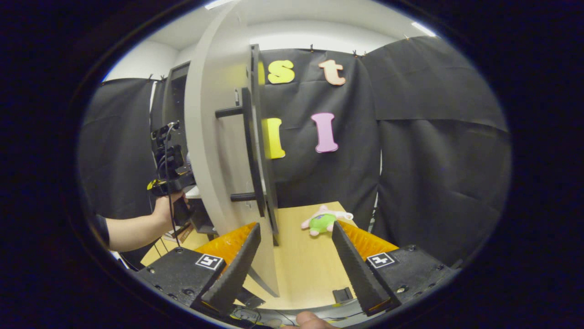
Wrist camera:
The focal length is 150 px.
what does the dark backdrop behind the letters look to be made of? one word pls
Fabric
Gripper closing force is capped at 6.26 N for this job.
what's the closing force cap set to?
The closing force cap is 6.26 N.
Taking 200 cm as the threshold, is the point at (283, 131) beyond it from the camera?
no
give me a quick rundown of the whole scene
Two gripper fingers with orange inner faces reach toward a light wood surface with a small soft toy on it. A pale door-like panel with a black handle stands to the left of centre, and colourful letters hang on dark cloth behind. A person's arm is visible at the left, near some dark equipment.
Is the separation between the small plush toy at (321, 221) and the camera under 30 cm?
no
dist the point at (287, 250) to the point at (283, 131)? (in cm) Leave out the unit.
79.0
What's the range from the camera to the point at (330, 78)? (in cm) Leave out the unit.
85.1
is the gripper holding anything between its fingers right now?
No, it's empty.
